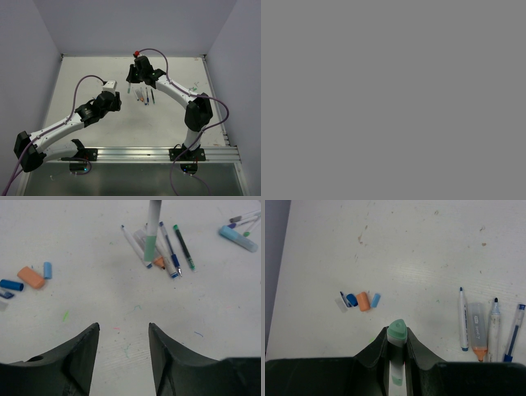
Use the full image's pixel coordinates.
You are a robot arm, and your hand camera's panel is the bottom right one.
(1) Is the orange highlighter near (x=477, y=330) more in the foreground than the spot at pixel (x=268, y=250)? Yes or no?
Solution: yes
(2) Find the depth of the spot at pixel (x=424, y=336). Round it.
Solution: ~32 cm
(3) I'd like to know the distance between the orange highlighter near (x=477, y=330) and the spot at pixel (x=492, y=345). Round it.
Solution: ~3 cm
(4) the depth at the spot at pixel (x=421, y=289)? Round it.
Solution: ~32 cm
